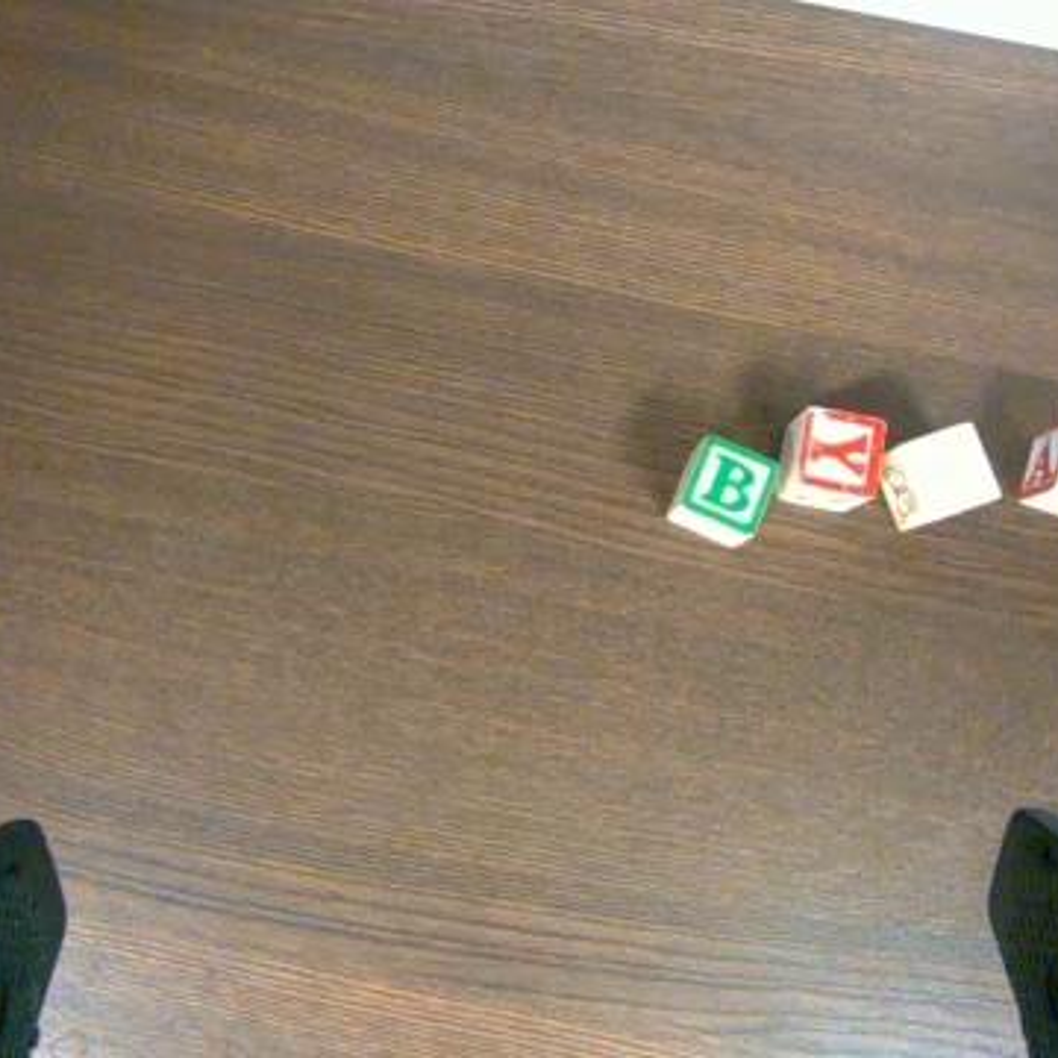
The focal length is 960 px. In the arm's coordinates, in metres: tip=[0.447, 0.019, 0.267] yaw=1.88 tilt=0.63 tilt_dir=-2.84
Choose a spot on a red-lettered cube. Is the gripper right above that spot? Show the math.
Red-lettered cube: at (830, 451)
Spot straight below the gripper: (526, 743)
Gap right in the image: about 0.111 m
Gap up in the image: about 0.108 m
Image right, in the arm's axes = (cos(yaw), sin(yaw)) = (cos(1.88), sin(1.88)) = (-0.304, 0.953)
Image up, in the arm's axes = (-sin(yaw), cos(yaw)) = (-0.953, -0.304)
Move = gap right * image right + gap up * image up = 0.111 * (-0.304, 0.953) + 0.108 * (-0.953, -0.304) = (-0.137, 0.073) m
New position = tip + move = (0.447, 0.019) + (-0.137, 0.073) = (0.310, 0.092) m
Length of the move = sqrt((-0.137)^2 + 0.073^2) = 0.155 m
Lined up (within 0.02 m)? 0.155 >= 0.02, so no
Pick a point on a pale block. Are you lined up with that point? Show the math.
Pale block: at (938, 474)
Spot straight below the gripper: (526, 743)
Gap right in the image: about 0.152 m
Gap up in the image: about 0.100 m
Image right, in the arm's axes = (cos(yaw), sin(yaw)) = (cos(1.88), sin(1.88)) = (-0.304, 0.953)
Image up, in the arm's axes = (-sin(yaw), cos(yaw)) = (-0.953, -0.304)
Move = gap right * image right + gap up * image up = 0.152 * (-0.304, 0.953) + 0.100 * (-0.953, -0.304) = (-0.142, 0.114) m
New position = tip + move = (0.447, 0.019) + (-0.142, 0.114) = (0.305, 0.133) m
Length of the move = sqrt((-0.142)^2 + 0.114^2) = 0.182 m
Lined up (within 0.02 m)? 0.182 >= 0.02, so no
